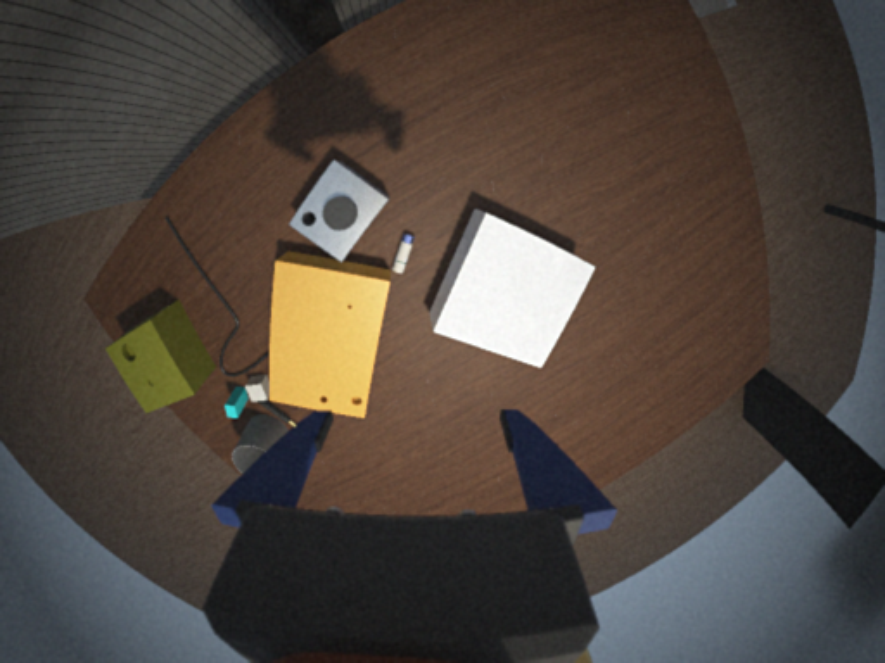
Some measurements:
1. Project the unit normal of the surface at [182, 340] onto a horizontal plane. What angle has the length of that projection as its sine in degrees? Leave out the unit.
90
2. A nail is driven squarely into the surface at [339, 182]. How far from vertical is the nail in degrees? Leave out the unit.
0
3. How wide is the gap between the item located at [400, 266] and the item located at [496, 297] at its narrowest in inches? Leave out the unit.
2.1
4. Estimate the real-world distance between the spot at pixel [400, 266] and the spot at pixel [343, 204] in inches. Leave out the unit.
4.5
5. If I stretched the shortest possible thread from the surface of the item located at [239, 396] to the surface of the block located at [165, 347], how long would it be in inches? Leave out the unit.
1.8
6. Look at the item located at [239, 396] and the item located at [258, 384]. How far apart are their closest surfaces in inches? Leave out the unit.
0.7
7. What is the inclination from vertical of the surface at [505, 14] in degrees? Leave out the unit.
90
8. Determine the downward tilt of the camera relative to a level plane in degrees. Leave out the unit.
65
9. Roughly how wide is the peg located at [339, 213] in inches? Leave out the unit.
1.5
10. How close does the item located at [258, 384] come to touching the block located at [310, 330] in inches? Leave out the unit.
0.7
